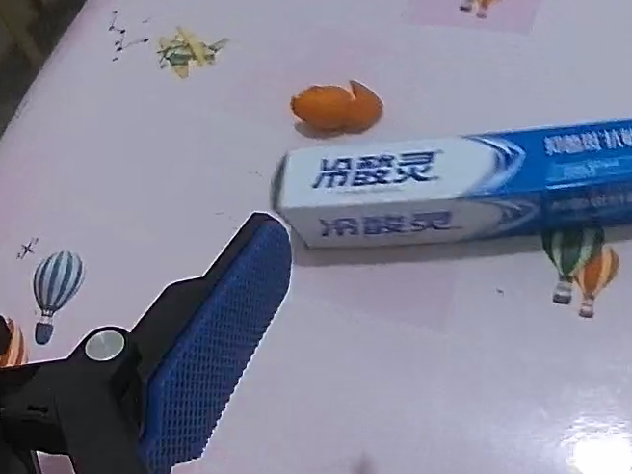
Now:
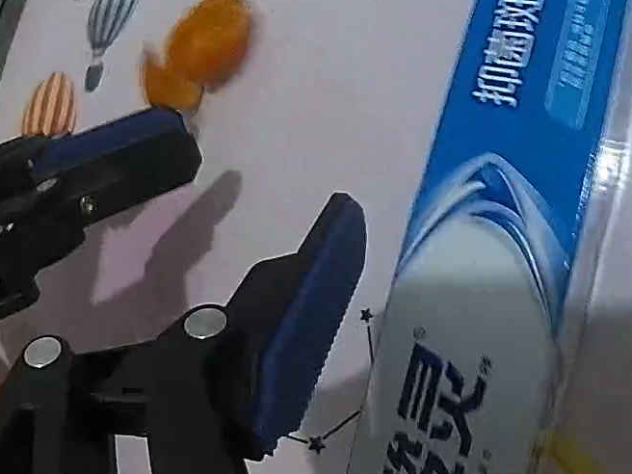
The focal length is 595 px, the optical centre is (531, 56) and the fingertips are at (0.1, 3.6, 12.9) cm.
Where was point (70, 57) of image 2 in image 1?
[18, 308]
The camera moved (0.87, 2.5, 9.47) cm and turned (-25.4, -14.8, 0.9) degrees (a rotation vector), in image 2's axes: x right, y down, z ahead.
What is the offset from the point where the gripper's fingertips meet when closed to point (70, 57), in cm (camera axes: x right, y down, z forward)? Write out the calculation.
Match in image 1: (18, 308)
Lens distortion: too large to triangulate
Estimated depth ≈ 23.2 cm
Right of the camera ≈ -23.2 cm
Down from the camera ≈ 0.0 cm
From the fingertips = (right, down, depth) - fingertips = (-23.2, 0.0, 23.2) - (0.1, 3.6, 12.9) = (-23.3, -3.6, 10.3) cm
Would the fingertips close on that exact spot? no
